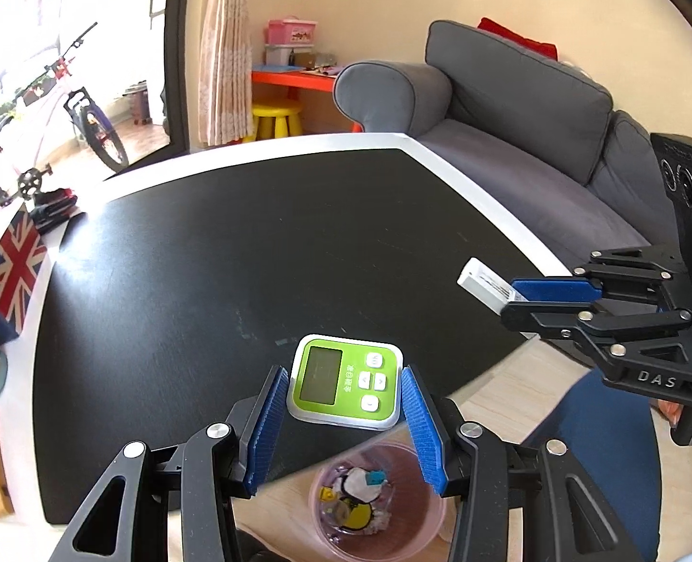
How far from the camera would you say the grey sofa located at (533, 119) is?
approximately 819 mm
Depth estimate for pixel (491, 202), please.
approximately 478 mm
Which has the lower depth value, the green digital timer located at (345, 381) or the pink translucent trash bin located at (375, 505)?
the green digital timer
